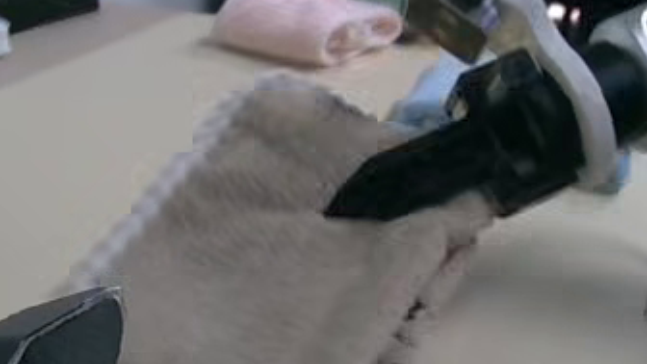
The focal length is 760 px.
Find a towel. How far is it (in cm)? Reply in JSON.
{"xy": [280, 316], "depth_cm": 27.9}
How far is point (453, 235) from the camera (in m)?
0.311
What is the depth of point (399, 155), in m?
0.314
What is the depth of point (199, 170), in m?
0.330
